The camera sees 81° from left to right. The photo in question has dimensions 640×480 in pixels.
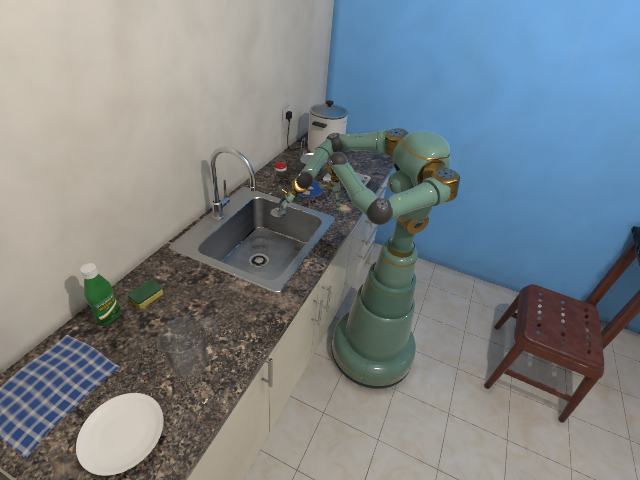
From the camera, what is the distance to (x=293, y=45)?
1.928 meters

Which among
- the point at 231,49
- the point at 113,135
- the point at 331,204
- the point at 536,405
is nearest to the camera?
the point at 113,135

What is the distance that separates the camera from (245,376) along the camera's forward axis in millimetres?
1103

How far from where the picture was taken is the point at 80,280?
119.7cm

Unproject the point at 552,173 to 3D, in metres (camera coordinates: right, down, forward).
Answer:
(1.364, -0.390, 2.206)

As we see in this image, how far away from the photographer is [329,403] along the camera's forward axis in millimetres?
1998

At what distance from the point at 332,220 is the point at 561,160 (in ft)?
4.718

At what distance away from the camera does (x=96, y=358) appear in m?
1.109

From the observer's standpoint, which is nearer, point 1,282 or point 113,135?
point 1,282

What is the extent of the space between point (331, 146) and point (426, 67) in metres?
0.997

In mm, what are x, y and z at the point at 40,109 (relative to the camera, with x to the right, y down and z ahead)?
(-686, -320, 922)

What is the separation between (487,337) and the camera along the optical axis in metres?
2.414

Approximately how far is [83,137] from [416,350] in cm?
201.0

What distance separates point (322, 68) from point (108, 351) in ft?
6.443

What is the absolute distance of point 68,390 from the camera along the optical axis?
103.0 centimetres

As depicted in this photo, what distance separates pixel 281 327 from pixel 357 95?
1.749 metres

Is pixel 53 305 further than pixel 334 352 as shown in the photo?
No

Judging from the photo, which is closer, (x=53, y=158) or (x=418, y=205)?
(x=53, y=158)

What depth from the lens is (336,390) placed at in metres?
2.057

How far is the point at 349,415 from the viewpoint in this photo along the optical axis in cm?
195.7

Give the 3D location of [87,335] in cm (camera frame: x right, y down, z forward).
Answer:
(-72.2, 29.6, 116.6)

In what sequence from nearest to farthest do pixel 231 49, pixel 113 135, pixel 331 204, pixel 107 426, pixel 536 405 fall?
1. pixel 107 426
2. pixel 113 135
3. pixel 231 49
4. pixel 331 204
5. pixel 536 405

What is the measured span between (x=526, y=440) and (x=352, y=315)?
1090 millimetres
